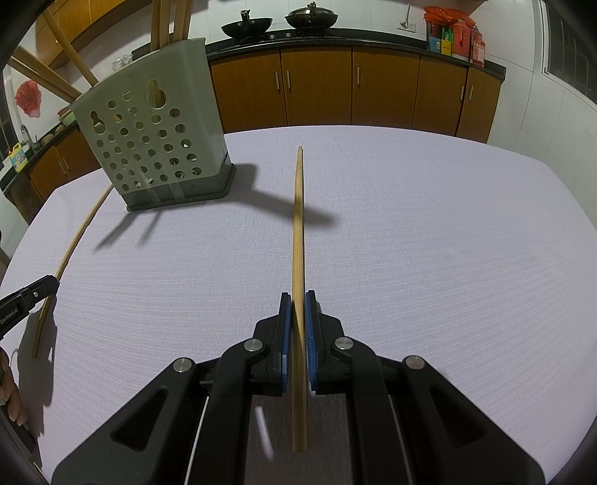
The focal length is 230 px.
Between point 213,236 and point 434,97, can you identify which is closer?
point 213,236

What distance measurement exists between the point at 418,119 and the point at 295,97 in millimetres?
797

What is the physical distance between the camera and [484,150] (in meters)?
0.27

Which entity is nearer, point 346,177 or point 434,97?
point 346,177

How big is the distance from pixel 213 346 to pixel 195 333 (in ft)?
0.05

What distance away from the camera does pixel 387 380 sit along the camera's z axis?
0.215 ft

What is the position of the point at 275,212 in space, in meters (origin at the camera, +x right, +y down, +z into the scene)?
(-0.019, -0.025, 0.188)

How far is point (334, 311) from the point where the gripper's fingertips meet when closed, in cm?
2.0

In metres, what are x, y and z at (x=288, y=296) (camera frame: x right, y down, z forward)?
(-0.005, 0.028, 0.116)

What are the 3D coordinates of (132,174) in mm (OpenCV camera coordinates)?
(-164, -67, 177)

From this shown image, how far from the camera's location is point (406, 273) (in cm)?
14.2

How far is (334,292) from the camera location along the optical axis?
138 millimetres

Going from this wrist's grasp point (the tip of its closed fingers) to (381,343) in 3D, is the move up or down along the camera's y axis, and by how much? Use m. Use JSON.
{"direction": "down", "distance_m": 0.020}

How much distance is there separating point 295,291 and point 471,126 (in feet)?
6.15

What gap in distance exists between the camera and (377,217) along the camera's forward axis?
0.18 m

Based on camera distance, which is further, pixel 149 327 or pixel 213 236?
pixel 213 236

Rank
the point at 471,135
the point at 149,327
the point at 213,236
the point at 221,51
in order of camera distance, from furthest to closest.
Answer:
the point at 471,135 → the point at 221,51 → the point at 213,236 → the point at 149,327

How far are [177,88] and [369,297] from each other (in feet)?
0.64

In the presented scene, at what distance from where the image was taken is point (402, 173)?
0.22 meters

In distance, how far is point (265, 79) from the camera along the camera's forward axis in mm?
1012

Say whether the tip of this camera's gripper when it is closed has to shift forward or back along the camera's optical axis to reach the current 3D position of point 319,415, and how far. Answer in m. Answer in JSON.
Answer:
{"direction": "back", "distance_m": 0.038}

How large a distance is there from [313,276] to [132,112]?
19.2 cm

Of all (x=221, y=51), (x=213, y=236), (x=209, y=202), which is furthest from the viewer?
(x=221, y=51)

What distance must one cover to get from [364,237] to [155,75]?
0.20m

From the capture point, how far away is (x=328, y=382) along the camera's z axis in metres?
0.07

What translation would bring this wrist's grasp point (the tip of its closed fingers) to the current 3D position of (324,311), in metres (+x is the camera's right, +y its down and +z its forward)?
(0.014, 0.004, 0.000)

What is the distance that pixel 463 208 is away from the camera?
0.18 meters
